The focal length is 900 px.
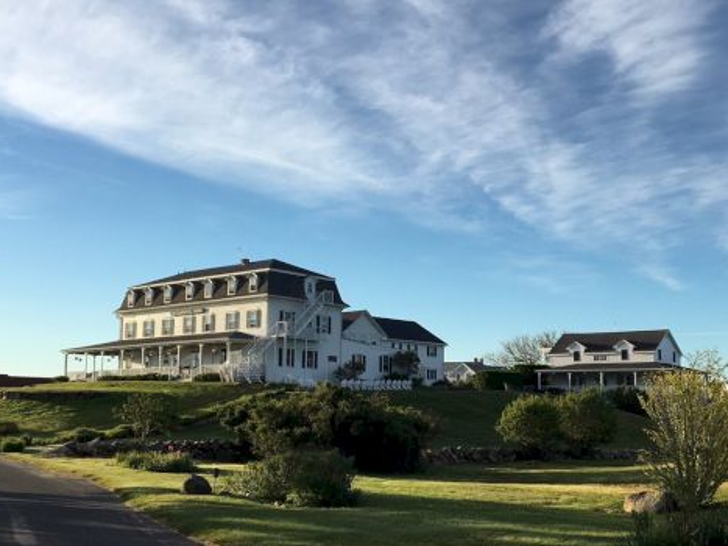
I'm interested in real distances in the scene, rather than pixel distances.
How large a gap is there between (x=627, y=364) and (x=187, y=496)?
212ft

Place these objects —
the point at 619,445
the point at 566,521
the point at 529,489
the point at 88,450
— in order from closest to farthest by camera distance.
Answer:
1. the point at 566,521
2. the point at 529,489
3. the point at 88,450
4. the point at 619,445

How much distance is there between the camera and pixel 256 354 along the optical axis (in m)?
62.8

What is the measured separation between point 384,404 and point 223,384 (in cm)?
2621

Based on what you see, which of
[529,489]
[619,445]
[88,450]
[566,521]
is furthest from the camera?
[619,445]

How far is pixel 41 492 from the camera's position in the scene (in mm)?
20987

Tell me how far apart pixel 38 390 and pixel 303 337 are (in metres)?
18.1

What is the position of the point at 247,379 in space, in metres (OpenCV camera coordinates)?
(-7.75, 7.10, 60.45)

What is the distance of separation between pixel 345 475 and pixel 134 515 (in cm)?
449

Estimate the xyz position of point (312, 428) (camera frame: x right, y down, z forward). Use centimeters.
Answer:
(-181, 547, 3200)

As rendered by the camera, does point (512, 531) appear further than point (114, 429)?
No

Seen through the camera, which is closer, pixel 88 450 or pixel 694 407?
pixel 694 407

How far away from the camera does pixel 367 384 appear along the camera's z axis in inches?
2572

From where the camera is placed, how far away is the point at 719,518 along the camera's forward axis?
9.21 meters

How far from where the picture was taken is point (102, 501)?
19187 mm

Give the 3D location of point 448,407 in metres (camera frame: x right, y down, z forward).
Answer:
(5.21, 8.35, 55.81)

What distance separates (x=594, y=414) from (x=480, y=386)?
28282 mm

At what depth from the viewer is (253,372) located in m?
61.4

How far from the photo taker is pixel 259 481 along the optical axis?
64.1ft

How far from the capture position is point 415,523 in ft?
48.8

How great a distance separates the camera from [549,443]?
1620 inches

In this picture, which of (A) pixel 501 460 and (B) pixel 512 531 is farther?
(A) pixel 501 460

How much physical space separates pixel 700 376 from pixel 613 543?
22.9 ft
